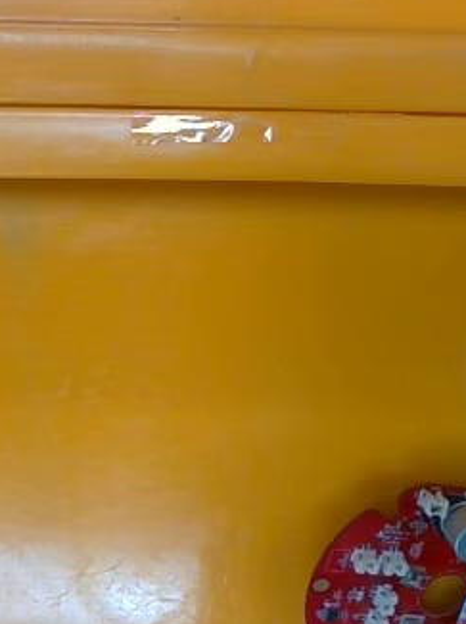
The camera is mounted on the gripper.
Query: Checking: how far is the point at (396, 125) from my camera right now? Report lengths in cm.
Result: About 17.3 cm
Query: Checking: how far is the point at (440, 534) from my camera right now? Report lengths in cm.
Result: About 26.0 cm
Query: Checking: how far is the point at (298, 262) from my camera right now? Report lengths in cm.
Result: About 24.6 cm
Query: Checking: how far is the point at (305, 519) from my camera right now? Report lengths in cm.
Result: About 27.2 cm
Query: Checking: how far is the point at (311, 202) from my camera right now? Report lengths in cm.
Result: About 24.1 cm
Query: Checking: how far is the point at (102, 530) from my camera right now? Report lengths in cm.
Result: About 27.5 cm
